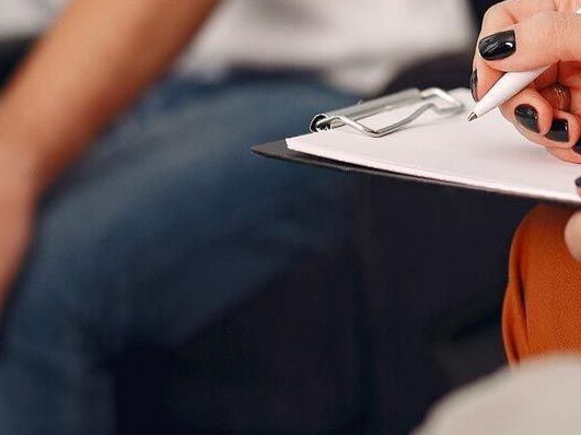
The camera is separated from the metal clip on clipboard located at 384,104 by 81.7 cm.
